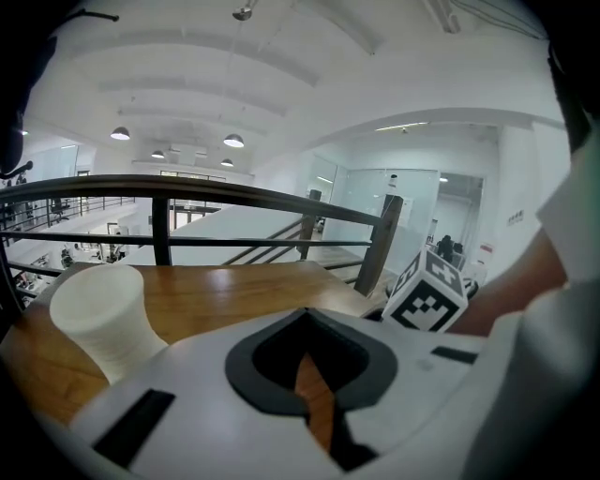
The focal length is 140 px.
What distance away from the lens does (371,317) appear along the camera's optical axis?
21.4 cm

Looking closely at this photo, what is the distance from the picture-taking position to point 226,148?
4807mm

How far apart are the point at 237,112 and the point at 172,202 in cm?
435.6

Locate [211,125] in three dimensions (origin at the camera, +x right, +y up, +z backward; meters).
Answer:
(-2.927, 3.672, -3.397)

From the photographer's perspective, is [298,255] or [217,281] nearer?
[217,281]

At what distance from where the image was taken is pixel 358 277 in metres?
1.311

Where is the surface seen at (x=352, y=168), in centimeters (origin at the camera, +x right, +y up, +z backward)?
(146.8, 205.2, -378.0)

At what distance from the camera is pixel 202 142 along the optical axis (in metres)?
4.203

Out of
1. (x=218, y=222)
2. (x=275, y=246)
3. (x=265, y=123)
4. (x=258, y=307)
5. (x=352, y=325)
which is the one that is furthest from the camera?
(x=265, y=123)

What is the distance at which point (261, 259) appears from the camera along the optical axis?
2163 mm

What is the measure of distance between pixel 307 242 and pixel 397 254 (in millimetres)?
3018

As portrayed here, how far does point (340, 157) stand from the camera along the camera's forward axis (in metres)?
3.610

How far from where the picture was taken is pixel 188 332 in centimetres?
19.9

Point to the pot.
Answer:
(98,320)

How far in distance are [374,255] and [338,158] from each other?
3.338m

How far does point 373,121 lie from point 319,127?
3.613 ft

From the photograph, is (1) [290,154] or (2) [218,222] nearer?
(2) [218,222]

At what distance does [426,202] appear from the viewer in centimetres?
234.4
